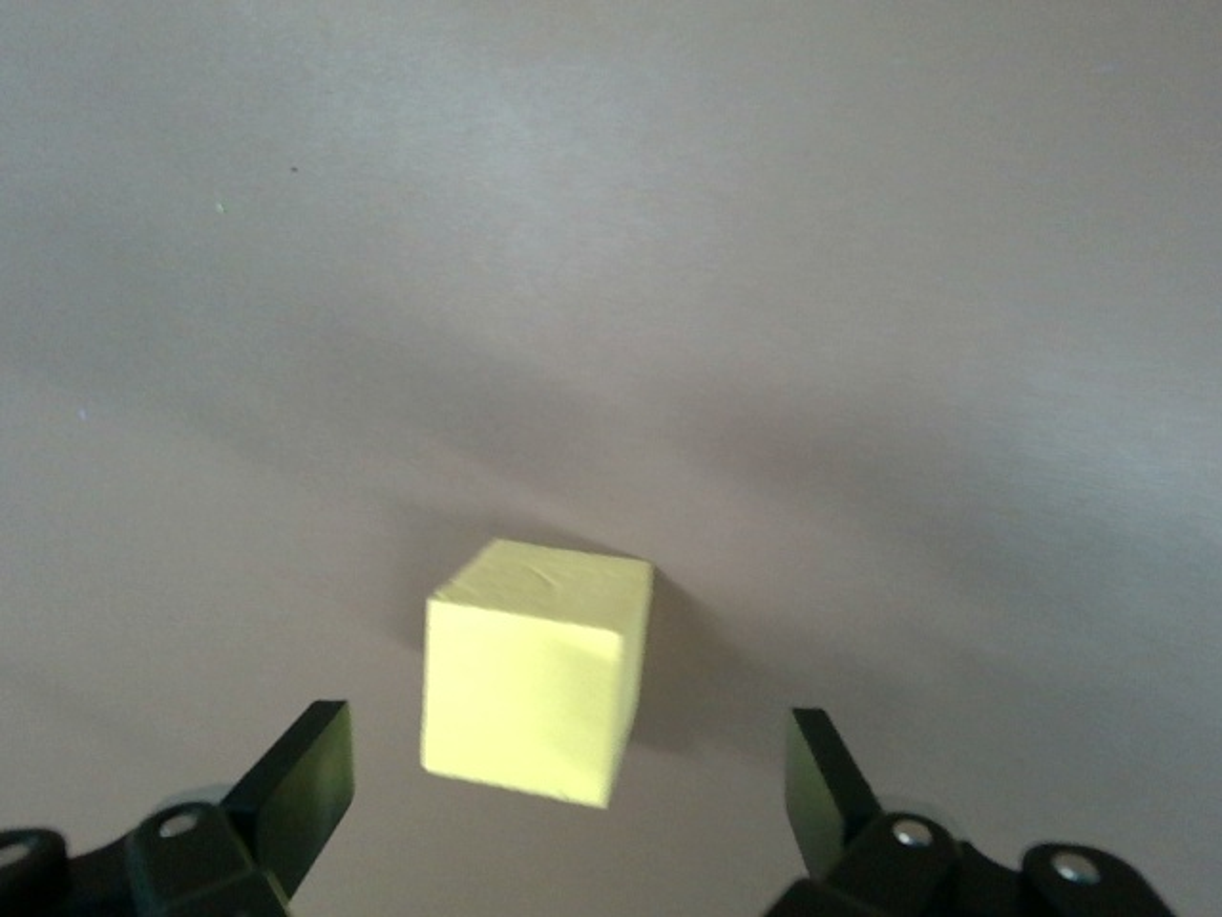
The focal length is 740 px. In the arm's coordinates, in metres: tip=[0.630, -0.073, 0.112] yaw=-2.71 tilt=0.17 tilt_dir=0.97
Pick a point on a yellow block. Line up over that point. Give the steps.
Yellow block: at (537, 629)
Where the gripper would land: (608, 647)
Error right in the image: about -0.021 m
Error up in the image: about 0.005 m
Image right, in the arm's axes = (cos(yaw), sin(yaw)) = (cos(-2.71), sin(-2.71)) = (-0.908, -0.418)
Image up, in the arm's axes = (-sin(yaw), cos(yaw)) = (0.418, -0.908)
Move = error right * image right + error up * image up = -0.021 * (-0.908, -0.418) + 0.005 * (0.418, -0.908) = (0.021, 0.004) m
Target = tip + move = (0.630, -0.073) + (0.021, 0.004) = (0.651, -0.069) m
Distance to move = sqrt(0.021^2 + 0.004^2) = 0.021 m
Lined up before moving (within 0.02 m)? 0.021 >= 0.02, so no
